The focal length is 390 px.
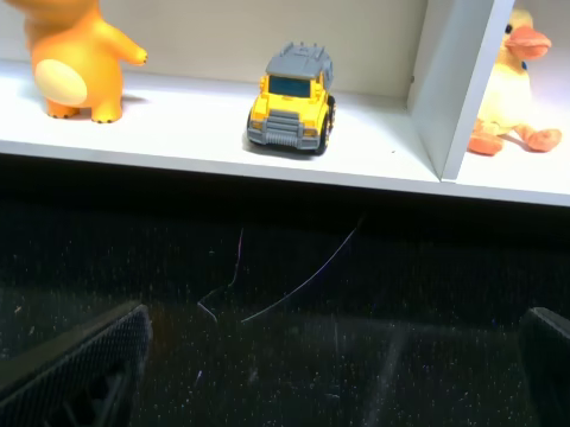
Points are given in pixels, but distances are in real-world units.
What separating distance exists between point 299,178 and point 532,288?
232mm

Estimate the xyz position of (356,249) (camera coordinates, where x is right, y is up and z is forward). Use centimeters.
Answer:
(6.9, -3.5, 36.4)

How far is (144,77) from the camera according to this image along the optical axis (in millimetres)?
452

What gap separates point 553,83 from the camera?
1.220 feet

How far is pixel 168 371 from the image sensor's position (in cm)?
25.5

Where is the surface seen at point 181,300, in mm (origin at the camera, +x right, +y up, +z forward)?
(-80, -68, 306)

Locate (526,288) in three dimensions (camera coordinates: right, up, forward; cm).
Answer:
(21.6, -6.7, 32.8)

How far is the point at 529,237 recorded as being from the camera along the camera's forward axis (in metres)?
0.39

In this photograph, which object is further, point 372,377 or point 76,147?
point 76,147

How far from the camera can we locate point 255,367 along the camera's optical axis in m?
0.26

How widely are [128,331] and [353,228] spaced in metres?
0.32

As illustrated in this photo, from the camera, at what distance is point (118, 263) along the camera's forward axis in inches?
13.28

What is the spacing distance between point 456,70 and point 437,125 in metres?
0.05

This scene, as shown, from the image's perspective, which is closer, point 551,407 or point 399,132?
point 551,407

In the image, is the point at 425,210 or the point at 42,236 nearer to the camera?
the point at 42,236

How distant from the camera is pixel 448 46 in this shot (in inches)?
12.10

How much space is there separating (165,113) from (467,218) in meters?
0.33

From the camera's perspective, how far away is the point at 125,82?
436 mm

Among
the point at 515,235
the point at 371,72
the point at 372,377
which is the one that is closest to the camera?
the point at 372,377

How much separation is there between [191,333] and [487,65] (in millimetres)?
275

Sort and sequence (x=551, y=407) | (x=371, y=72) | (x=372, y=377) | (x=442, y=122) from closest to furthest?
(x=551, y=407)
(x=372, y=377)
(x=442, y=122)
(x=371, y=72)

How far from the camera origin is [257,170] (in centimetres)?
30.0

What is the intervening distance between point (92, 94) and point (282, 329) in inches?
9.55
